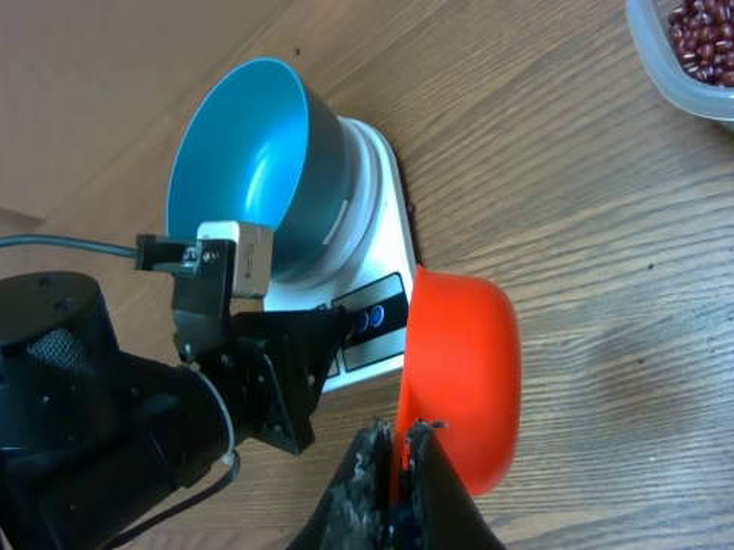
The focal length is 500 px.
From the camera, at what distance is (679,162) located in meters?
0.256

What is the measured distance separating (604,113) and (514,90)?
6.9 centimetres

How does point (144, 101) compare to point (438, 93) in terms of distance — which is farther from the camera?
point (144, 101)

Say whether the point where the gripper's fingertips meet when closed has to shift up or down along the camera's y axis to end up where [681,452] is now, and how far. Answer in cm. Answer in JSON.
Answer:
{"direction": "down", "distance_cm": 5.3}

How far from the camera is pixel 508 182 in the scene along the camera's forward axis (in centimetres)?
32.5

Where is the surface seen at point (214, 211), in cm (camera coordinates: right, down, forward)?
(-12.6, -5.3, 42.8)

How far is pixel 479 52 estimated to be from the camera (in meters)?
0.363

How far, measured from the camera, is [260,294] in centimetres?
28.5

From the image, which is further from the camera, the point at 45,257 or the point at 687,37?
the point at 45,257

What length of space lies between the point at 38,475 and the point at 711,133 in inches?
13.77

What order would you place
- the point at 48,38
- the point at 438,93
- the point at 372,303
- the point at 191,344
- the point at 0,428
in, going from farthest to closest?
the point at 48,38 > the point at 438,93 > the point at 372,303 > the point at 191,344 > the point at 0,428

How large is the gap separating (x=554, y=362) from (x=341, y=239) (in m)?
0.168

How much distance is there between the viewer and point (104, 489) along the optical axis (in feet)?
0.724

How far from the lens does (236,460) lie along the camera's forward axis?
0.998ft

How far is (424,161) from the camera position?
1.240 ft

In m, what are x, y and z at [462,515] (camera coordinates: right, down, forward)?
(0.012, 0.030, 0.061)

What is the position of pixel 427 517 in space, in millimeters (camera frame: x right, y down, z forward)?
(8, 30, 61)

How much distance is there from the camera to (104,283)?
2.357ft

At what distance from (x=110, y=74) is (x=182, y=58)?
0.313ft

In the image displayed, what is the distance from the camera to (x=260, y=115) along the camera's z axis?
0.408 meters

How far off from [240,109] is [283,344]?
0.725 feet

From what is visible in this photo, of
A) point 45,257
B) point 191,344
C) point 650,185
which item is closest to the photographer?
point 650,185

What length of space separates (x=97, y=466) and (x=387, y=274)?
0.201 meters

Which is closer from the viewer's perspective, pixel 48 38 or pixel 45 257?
pixel 48 38

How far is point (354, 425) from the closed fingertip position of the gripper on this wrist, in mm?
287

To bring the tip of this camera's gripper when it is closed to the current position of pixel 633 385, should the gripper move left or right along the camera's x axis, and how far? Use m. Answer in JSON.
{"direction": "right", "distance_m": 0.133}

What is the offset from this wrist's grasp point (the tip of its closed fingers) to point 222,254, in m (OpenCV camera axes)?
(-0.083, -0.045, 0.175)
